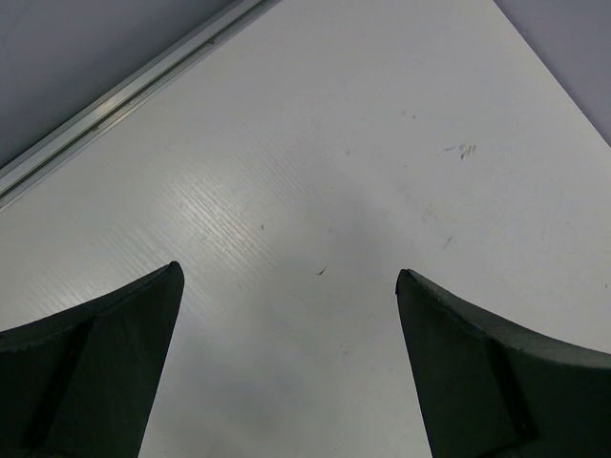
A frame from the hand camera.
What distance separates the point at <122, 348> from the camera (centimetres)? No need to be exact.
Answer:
Depth: 10 centimetres.
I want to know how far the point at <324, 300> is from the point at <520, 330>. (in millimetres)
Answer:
Around 270 millimetres, point to point.
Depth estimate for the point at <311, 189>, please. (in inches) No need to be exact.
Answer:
Close to 14 inches.
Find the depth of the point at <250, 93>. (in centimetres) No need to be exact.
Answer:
It's about 35 centimetres away.
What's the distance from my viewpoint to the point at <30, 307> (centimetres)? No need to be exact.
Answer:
Depth: 29 centimetres.
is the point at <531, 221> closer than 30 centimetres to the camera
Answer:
no
